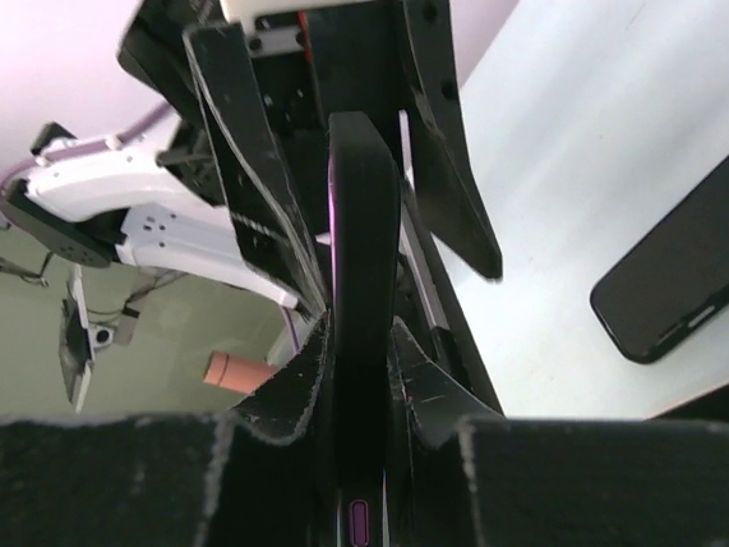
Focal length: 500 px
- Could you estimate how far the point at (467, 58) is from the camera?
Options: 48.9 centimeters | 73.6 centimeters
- 73.6 centimeters
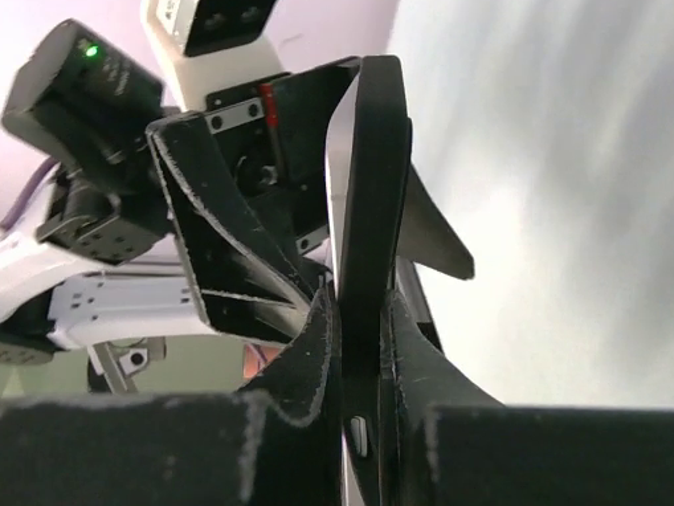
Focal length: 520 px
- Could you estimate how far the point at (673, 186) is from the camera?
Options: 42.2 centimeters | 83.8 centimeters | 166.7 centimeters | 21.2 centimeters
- 21.2 centimeters
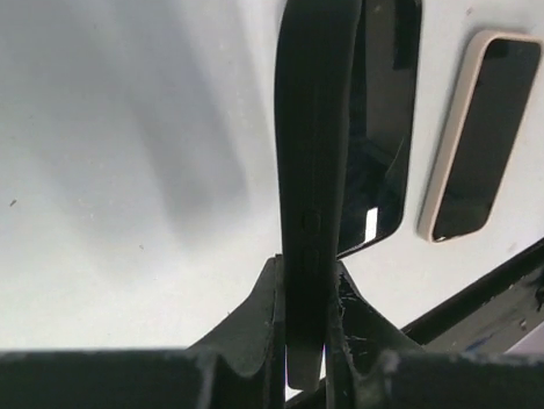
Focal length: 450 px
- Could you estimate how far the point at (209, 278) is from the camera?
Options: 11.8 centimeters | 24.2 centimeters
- 24.2 centimeters
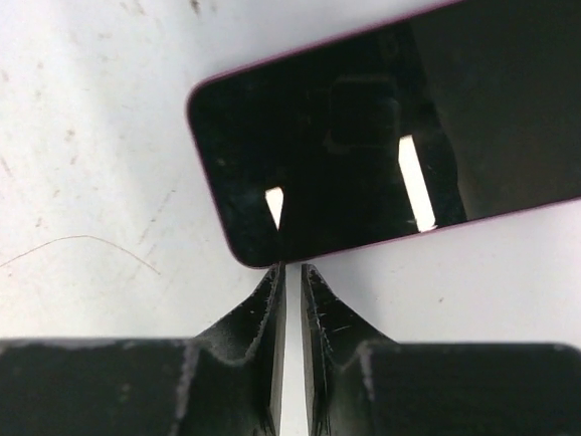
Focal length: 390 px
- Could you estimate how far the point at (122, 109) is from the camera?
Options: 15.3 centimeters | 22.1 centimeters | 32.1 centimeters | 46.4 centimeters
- 15.3 centimeters
